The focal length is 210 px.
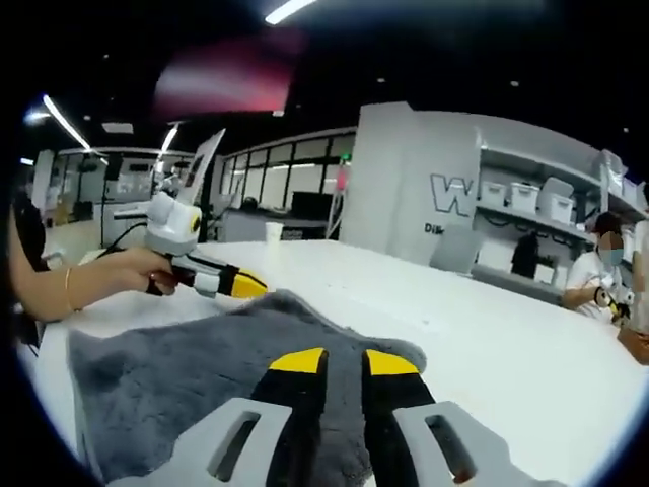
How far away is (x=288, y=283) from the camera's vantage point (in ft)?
1.40

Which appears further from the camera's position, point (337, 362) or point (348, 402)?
point (337, 362)

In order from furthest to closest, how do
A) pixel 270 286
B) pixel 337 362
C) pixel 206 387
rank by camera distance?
pixel 270 286 → pixel 337 362 → pixel 206 387

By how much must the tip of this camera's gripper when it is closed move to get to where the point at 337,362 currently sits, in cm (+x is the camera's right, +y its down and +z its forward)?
(-1.1, 4.7, 5.4)

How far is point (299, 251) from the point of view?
746 mm

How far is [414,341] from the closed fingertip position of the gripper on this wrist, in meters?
0.17

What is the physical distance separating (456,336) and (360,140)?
2.92m

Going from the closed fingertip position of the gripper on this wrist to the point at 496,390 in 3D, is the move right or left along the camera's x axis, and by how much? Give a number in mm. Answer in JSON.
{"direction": "right", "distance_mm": 158}

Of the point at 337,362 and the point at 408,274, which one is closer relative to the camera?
the point at 337,362

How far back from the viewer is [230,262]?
0.52 m

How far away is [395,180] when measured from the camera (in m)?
2.55

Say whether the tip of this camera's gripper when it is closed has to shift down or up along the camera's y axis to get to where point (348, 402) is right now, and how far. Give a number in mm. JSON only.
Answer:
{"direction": "down", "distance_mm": 62}

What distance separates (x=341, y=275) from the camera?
515 mm

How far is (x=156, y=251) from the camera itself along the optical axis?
0.669ft

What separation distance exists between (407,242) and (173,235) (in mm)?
2608

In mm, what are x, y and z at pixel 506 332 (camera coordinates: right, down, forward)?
(286, 135, 259)

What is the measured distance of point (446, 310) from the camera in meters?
0.35

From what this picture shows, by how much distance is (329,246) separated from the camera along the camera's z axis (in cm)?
89.4

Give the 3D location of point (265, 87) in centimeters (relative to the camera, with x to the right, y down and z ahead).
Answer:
(-21.0, -48.4, 47.0)

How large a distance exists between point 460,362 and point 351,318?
170mm

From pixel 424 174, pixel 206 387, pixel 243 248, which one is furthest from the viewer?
pixel 424 174

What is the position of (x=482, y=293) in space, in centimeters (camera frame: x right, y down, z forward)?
(36.9, 10.5, 44.8)

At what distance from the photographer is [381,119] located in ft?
8.22

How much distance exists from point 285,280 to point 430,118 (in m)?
2.85

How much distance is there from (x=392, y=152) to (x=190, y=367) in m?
2.89

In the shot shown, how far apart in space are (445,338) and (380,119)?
301.3 cm
